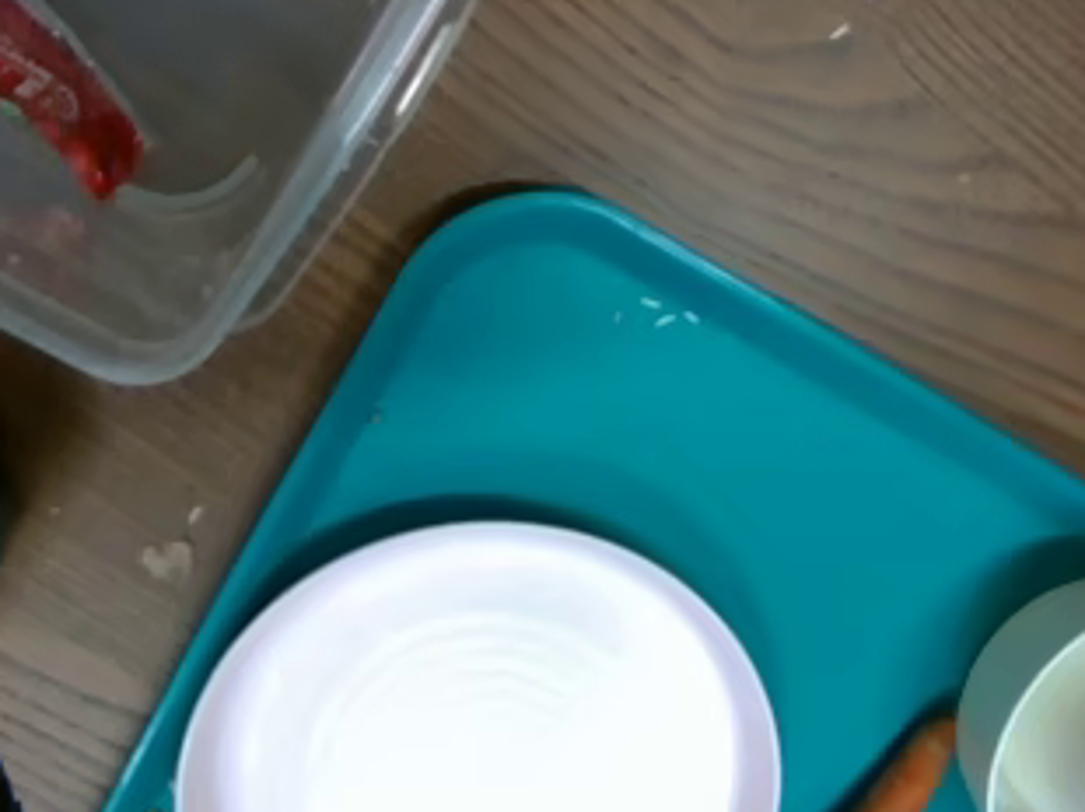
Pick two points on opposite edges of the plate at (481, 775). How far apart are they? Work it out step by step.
Physical size ≈ 18.6 cm
Opposite edges: (180, 780), (778, 780)
Size in the image = 778 - 180 = 598 px
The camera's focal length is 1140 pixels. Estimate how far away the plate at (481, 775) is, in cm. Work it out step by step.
Depth = focal length × physical size / size in the image = 1140 × 18.6 / 598 = 35.5 cm
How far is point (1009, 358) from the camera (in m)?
0.366
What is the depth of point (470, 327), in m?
0.339
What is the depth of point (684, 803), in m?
0.377
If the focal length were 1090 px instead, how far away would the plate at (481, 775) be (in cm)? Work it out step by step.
Depth = focal length × physical size / size in the image = 1090 × 18.6 / 598 = 33.9 cm
